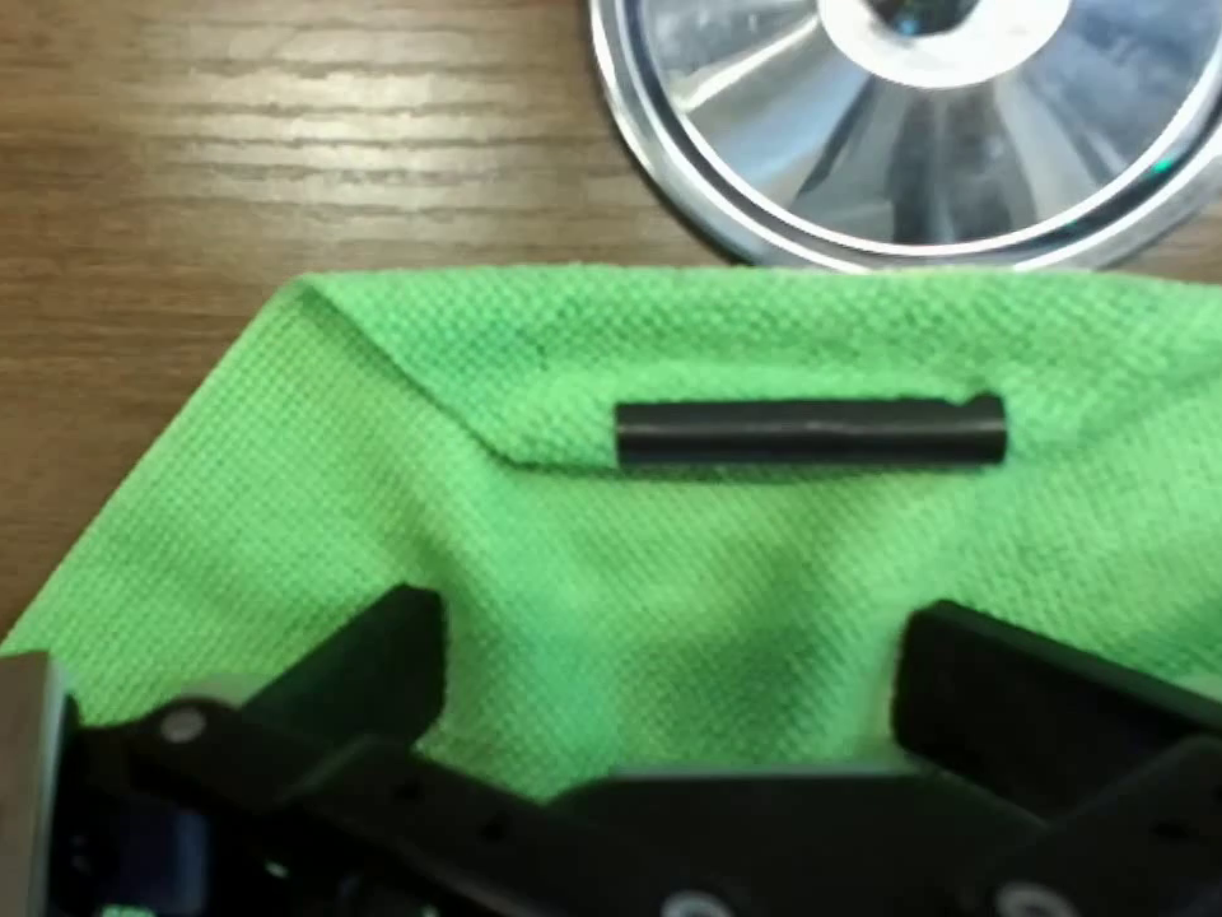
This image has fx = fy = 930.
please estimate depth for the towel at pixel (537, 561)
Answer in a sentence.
I'd estimate 15.4 cm.
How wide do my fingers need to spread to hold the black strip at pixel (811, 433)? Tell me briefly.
Around 1.0 cm, I'd say.
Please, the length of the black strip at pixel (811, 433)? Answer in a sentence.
It's 5.8 cm long.
